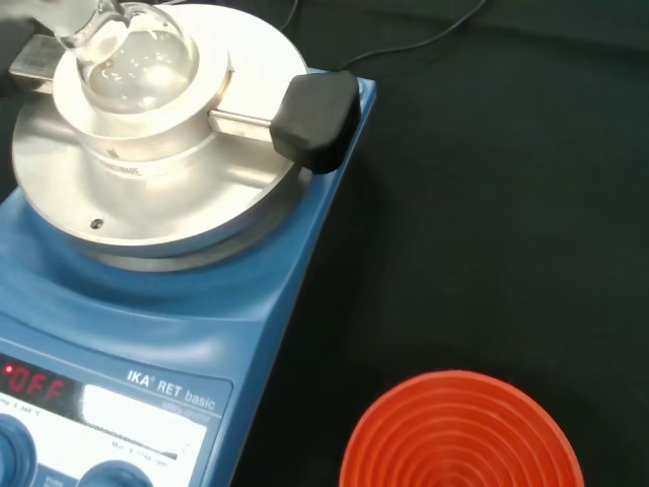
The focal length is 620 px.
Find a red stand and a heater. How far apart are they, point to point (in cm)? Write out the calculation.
Red stand: at (461, 430), depth ≈ 28.1 cm
Heater: at (151, 304), depth ≈ 29.3 cm
Offset in the image plane ≈ 15.4 cm
Depth offset = 29.3 − 28.1 = 1.2 cm
Total distance = √(offset in the image plane² + depth offset²) = √(15.4² + 1.2²) = 15.4 cm
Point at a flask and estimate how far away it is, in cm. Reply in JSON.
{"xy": [131, 52], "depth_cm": 26.3}
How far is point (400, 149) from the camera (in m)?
0.40
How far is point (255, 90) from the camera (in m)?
0.28
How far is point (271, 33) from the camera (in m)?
0.30
